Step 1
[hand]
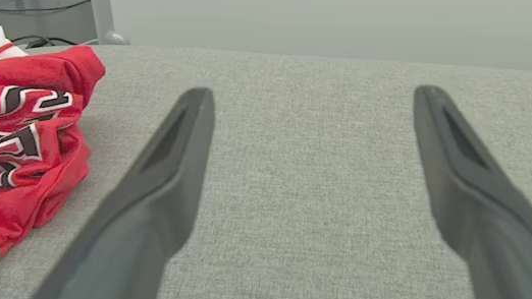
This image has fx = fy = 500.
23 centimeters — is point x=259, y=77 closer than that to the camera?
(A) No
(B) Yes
A
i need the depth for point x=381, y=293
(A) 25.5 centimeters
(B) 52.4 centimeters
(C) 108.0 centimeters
A
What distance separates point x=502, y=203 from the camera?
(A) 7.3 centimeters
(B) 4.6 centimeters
A
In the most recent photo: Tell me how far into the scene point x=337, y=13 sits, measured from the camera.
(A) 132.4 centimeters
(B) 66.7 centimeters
B
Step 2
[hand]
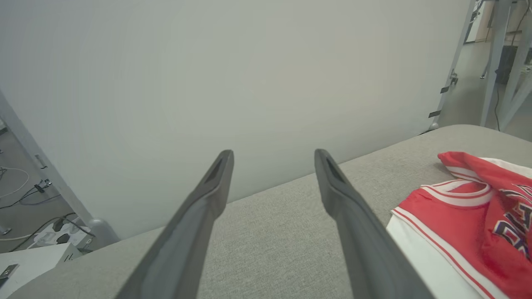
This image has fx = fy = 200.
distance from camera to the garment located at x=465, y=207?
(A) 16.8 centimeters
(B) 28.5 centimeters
B
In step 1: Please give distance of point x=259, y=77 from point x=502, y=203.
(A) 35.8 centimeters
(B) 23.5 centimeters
A
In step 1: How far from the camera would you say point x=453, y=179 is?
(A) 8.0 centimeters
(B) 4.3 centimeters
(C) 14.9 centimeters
A
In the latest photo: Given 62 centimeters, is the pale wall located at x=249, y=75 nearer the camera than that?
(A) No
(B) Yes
B
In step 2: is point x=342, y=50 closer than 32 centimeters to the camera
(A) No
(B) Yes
A
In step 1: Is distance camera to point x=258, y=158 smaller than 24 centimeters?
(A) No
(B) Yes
A
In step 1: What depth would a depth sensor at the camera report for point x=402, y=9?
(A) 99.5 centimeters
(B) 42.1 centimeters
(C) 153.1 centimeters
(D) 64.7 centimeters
D
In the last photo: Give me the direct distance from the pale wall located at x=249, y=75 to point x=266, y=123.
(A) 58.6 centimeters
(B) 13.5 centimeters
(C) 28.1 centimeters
B
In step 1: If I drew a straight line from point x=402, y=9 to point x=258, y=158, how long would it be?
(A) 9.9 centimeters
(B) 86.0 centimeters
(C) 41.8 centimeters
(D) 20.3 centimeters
C
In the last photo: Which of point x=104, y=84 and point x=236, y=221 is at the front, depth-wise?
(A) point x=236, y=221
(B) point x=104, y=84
A
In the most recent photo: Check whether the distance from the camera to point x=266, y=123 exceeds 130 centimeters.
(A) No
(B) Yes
A
